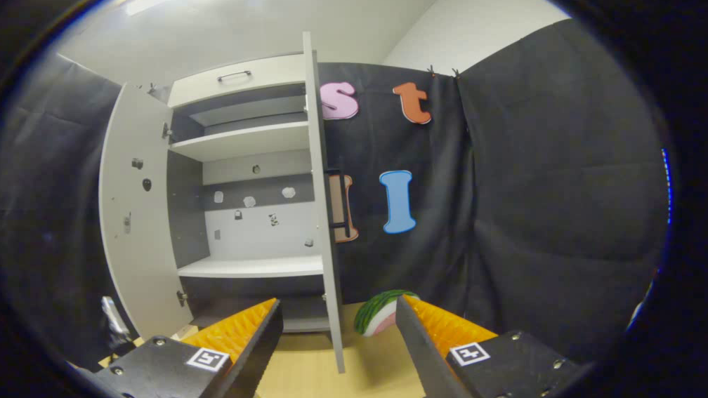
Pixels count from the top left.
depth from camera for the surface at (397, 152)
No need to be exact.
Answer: 1.02 m
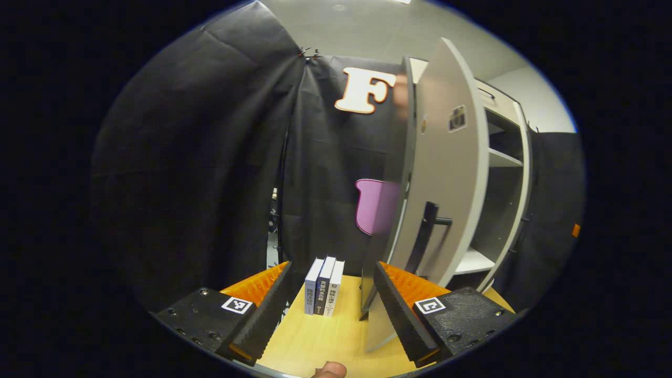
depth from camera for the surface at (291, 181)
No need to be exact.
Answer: 0.70 m
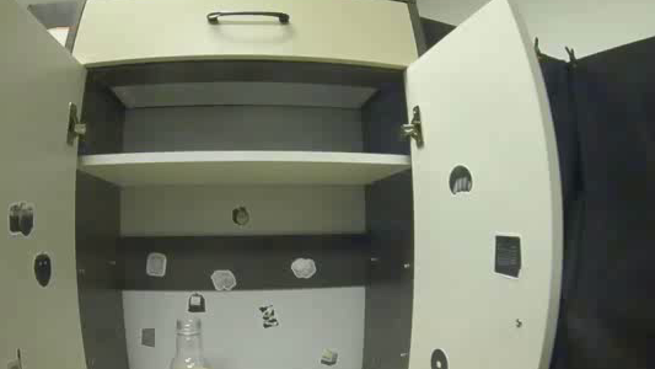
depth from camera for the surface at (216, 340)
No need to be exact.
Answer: 0.67 m
